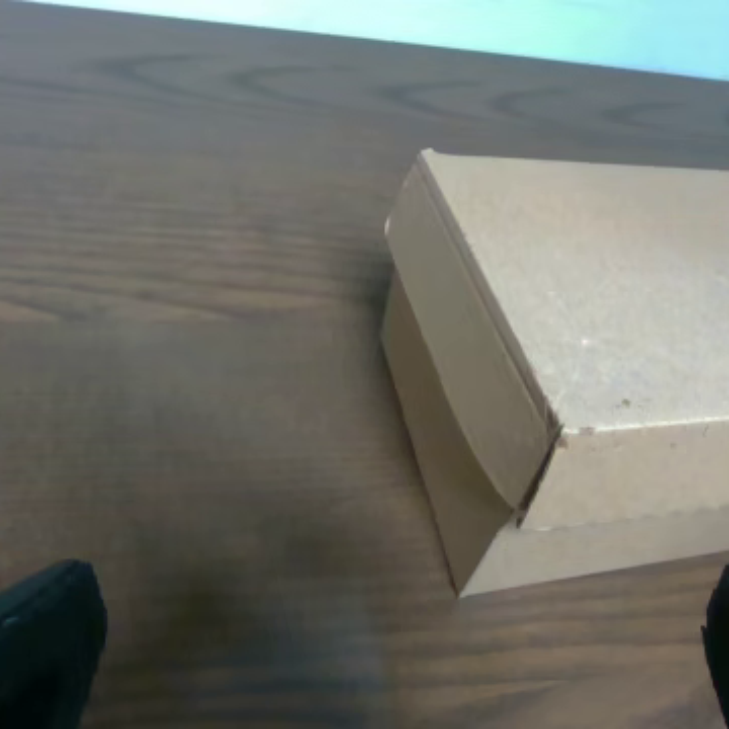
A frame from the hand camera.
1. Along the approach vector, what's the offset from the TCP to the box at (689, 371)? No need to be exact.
The box at (689, 371) lies ahead of the gripper tips, along the gripper axis, by 10 cm.
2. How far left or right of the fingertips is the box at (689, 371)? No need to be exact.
Measured left/right from the fingertips, the box at (689, 371) sits 8 cm right.
